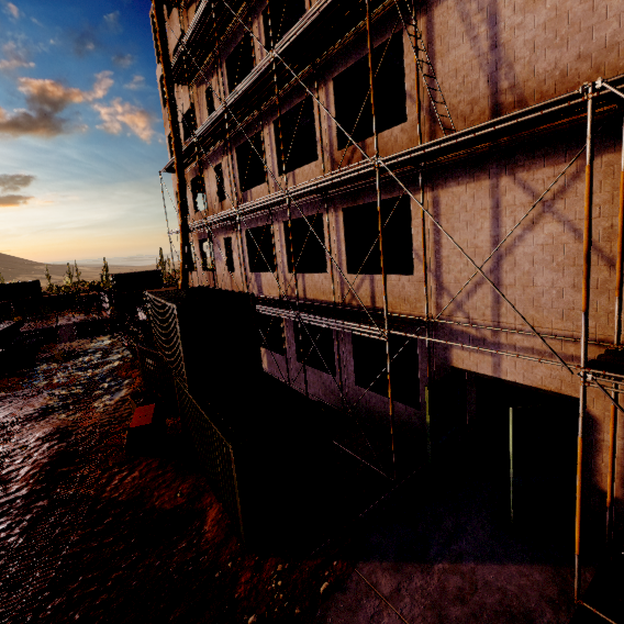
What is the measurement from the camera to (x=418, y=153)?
6.76m

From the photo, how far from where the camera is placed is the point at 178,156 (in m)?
17.6

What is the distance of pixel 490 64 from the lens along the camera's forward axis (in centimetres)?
694

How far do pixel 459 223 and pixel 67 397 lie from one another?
20444 millimetres

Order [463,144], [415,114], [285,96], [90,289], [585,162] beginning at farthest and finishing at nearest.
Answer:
1. [90,289]
2. [285,96]
3. [415,114]
4. [463,144]
5. [585,162]

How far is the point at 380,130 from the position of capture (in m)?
12.7

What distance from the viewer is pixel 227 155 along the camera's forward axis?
17786mm

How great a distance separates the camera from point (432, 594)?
252 inches

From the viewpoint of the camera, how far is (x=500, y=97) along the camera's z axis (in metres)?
6.90

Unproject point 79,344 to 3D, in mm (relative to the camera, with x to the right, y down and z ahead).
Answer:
(-19973, 2728, 31307)

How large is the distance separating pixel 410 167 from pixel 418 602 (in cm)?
918

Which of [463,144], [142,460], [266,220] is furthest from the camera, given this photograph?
[266,220]

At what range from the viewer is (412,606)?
20.6 ft

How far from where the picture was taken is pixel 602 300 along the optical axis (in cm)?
613

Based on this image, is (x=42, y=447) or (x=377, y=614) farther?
(x=42, y=447)

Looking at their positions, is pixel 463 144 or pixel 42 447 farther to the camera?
pixel 42 447

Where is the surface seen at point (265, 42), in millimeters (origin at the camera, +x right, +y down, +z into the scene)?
(-1826, -10670, 13628)

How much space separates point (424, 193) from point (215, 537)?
9.71m

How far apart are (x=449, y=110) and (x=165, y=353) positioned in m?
12.3

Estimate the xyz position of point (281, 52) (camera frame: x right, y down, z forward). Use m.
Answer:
(-0.89, -7.75, 10.27)

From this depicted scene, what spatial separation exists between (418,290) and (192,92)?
18.9m

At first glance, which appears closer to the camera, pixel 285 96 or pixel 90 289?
pixel 285 96

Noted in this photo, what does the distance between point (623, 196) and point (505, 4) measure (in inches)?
174
